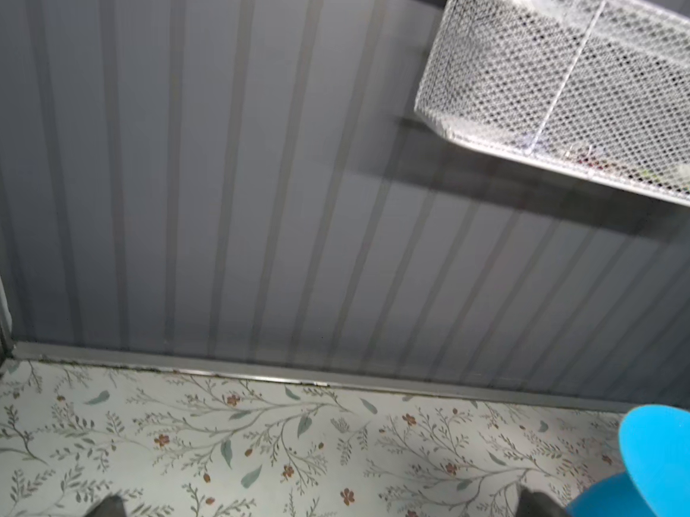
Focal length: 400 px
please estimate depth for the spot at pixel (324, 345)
Close to 0.572 meters.

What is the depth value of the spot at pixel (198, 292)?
Maybe 0.496 meters.

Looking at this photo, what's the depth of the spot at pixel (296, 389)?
That's 0.527 meters.

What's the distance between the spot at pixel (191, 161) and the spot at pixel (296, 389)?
About 0.297 meters.

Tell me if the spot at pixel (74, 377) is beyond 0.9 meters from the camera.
no

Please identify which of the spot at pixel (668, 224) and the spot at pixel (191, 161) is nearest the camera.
It looks like the spot at pixel (191, 161) is nearer.

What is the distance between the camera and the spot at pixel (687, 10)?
Estimated at 0.412 meters.

